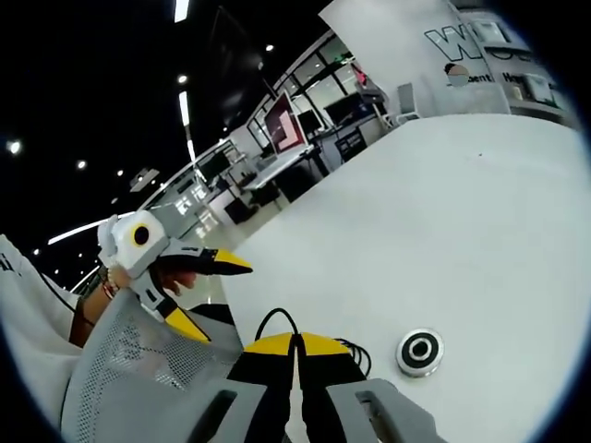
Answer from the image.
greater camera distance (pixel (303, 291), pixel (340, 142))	Pixel (340, 142).
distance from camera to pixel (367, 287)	22 centimetres.
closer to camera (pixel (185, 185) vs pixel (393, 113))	Pixel (393, 113).
